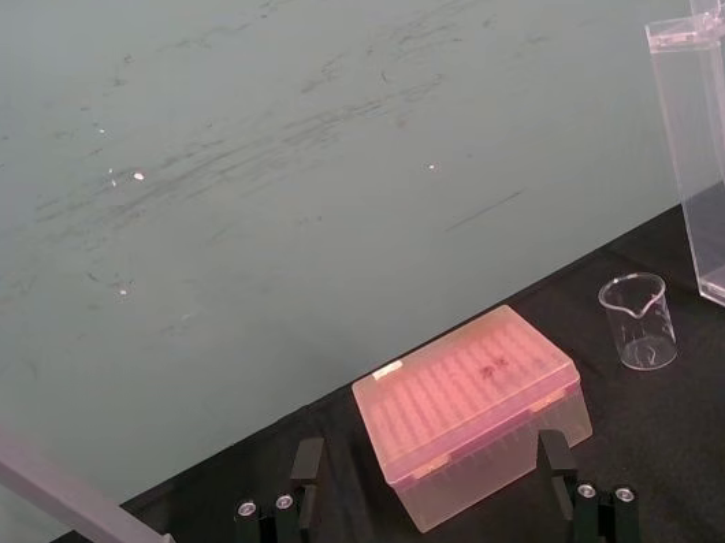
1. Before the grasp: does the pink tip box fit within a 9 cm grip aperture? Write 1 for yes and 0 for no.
0
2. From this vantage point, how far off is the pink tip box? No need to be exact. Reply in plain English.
That's 29 cm.
